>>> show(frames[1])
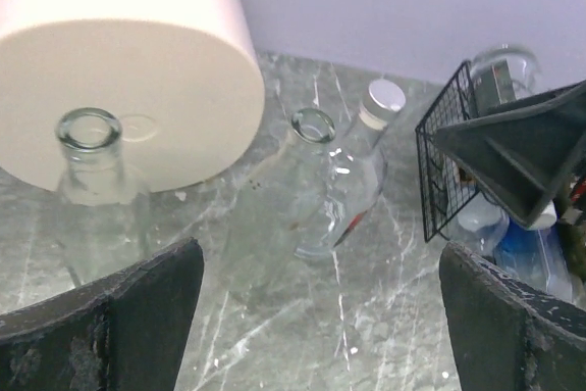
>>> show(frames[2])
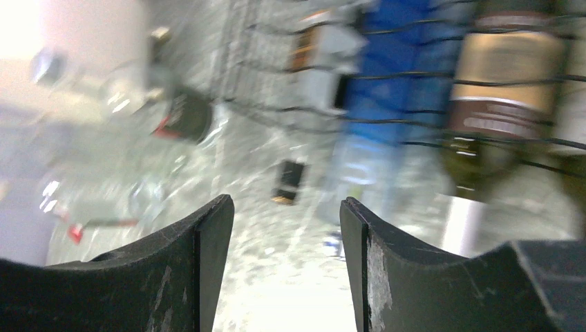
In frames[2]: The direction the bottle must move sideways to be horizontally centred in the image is left.
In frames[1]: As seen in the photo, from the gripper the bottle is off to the left.
